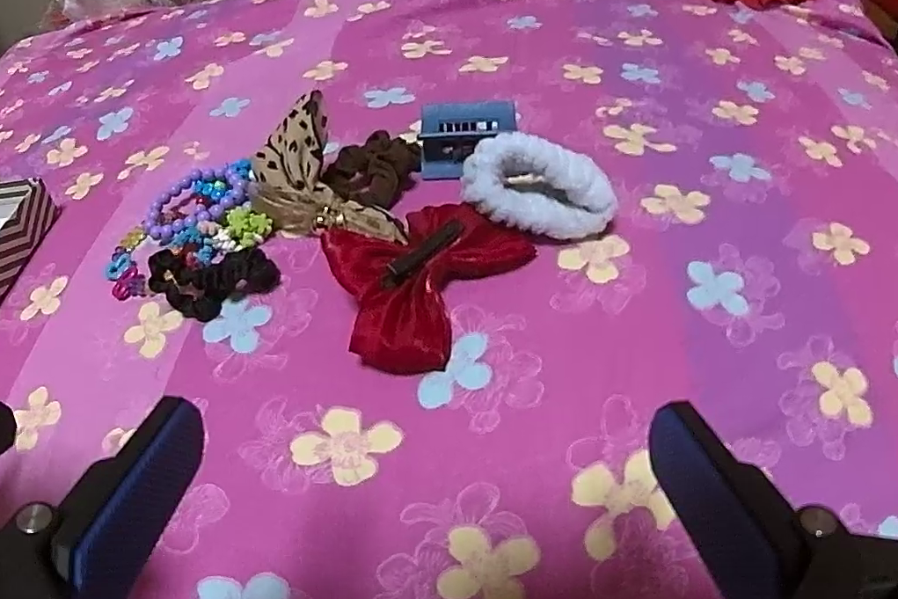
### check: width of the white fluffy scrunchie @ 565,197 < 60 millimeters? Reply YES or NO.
YES.

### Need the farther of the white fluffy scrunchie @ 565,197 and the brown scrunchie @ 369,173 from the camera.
brown scrunchie

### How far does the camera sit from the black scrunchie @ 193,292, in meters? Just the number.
0.27

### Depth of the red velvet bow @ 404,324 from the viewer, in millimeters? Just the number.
238

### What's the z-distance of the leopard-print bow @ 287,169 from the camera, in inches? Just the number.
12

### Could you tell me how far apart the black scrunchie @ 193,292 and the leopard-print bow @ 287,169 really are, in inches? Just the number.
4

